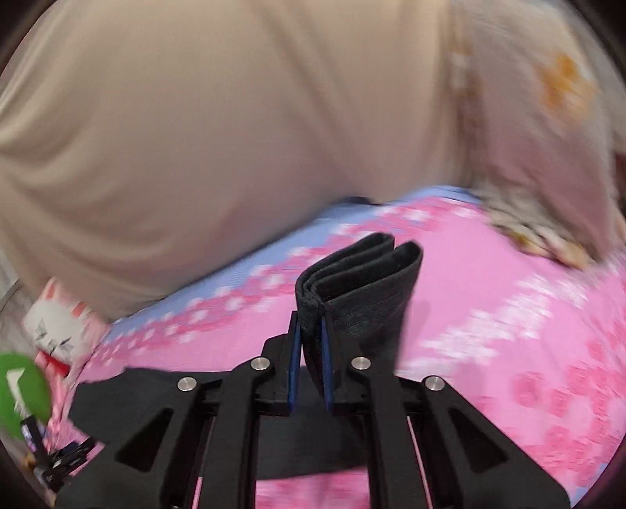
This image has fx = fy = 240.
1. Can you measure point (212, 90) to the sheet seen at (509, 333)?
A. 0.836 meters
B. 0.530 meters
B. 0.530 meters
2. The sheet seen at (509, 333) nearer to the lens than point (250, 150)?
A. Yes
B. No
A. Yes
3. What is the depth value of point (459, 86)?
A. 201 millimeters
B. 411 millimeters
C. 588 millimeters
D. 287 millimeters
D. 287 millimeters
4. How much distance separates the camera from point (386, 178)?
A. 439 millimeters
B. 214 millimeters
A. 439 millimeters
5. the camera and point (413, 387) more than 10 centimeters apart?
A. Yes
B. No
B. No
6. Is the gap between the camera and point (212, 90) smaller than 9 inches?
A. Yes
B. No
B. No
